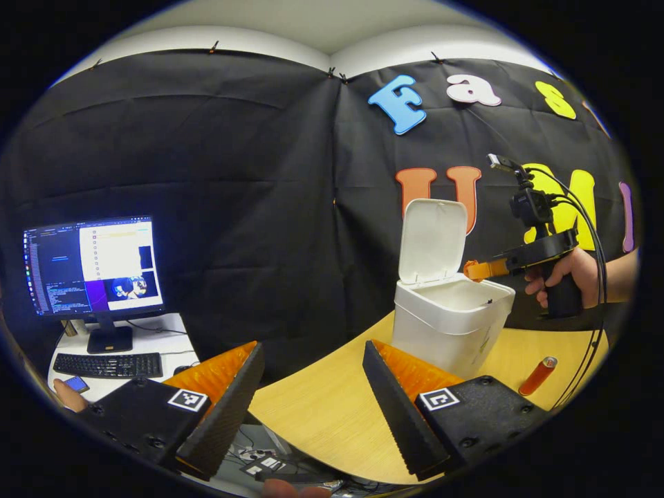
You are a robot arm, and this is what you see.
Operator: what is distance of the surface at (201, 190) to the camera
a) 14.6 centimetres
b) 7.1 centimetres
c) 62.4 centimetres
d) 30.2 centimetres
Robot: c
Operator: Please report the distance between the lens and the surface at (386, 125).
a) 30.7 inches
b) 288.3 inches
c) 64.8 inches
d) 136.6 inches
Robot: a
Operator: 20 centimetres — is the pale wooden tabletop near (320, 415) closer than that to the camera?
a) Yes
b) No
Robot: b
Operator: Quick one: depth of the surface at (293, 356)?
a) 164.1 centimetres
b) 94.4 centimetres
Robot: b
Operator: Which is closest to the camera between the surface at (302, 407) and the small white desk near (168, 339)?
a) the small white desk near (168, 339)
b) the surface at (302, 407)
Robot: b
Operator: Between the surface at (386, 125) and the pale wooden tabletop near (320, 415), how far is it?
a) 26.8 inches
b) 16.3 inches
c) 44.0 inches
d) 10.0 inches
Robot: c
